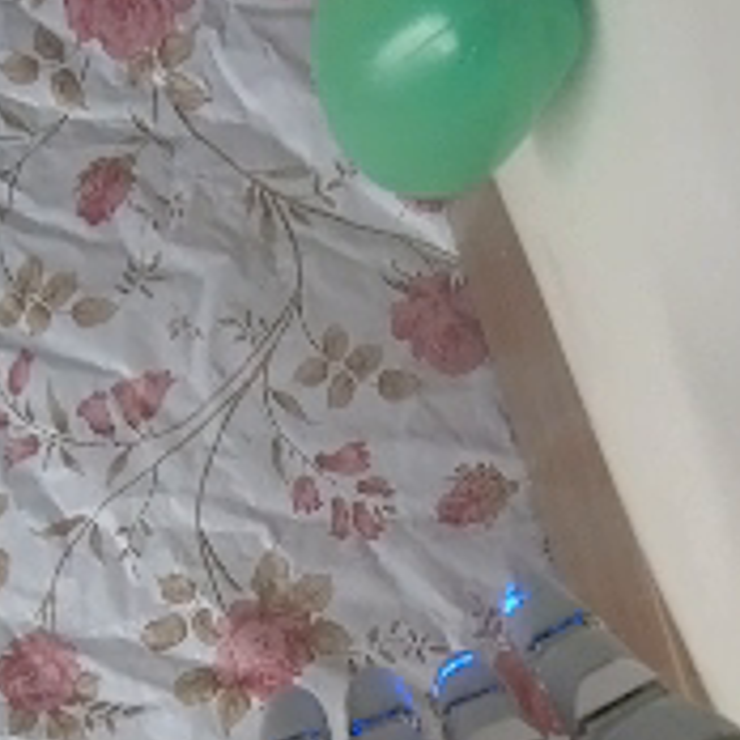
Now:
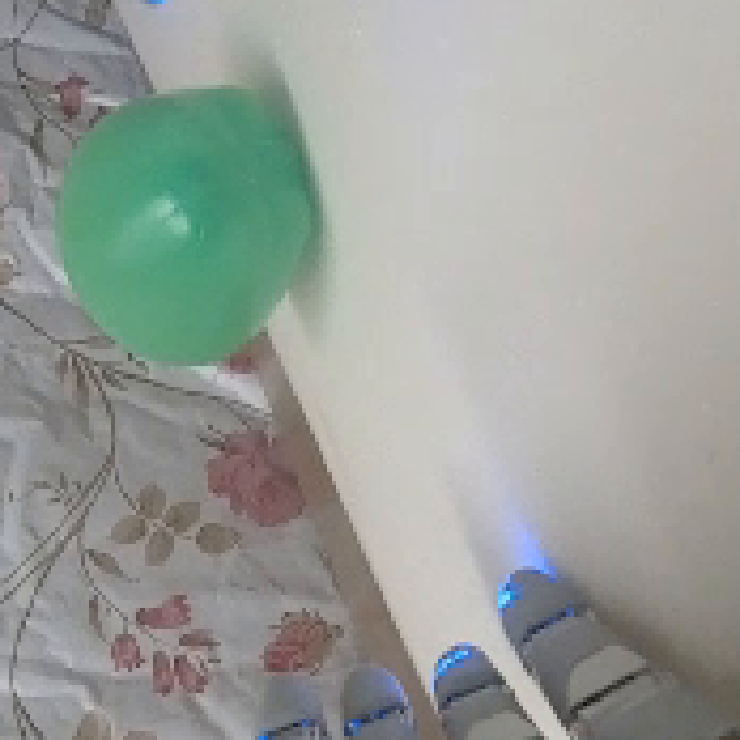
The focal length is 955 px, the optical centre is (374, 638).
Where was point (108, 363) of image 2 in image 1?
[295, 197]
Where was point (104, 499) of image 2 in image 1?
[288, 339]
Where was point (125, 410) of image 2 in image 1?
[311, 247]
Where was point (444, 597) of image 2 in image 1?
[682, 453]
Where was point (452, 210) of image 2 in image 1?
out of view
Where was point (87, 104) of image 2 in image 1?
out of view
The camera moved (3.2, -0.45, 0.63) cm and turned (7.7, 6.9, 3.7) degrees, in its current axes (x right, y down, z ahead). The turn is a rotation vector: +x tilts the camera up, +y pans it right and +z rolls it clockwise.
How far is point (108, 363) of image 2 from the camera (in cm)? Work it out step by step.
In image 1: (295, 197)
Lens distortion: small, but non-square pixels can throw off triangulation
Estimated depth ≈ 57.9 cm
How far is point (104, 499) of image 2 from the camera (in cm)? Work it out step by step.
In image 1: (288, 339)
Lens distortion: small, but non-square pixels can throw off triangulation
Estimated depth ≈ 55.0 cm
